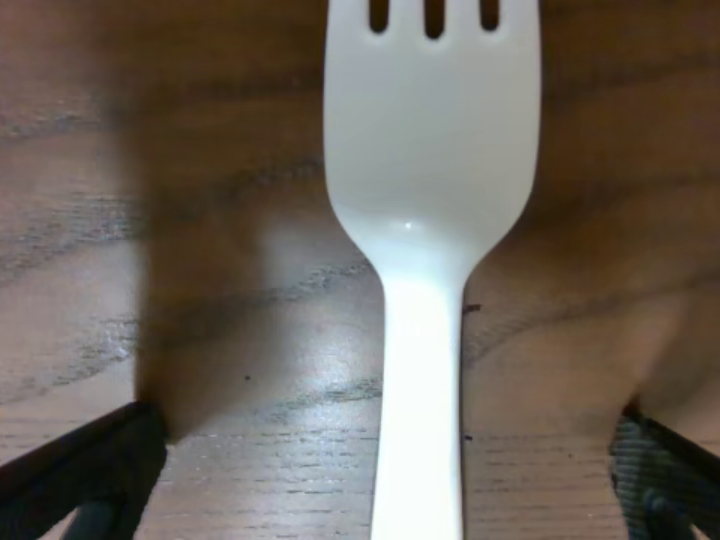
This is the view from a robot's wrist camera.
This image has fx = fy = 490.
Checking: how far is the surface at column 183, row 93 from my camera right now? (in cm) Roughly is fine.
7 centimeters.

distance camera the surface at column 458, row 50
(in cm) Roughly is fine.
5 centimeters.

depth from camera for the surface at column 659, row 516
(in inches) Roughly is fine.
3 inches.

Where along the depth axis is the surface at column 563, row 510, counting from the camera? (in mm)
105 millimeters.

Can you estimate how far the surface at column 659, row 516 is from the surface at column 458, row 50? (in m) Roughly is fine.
0.08 meters.

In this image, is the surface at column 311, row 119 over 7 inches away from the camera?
No.

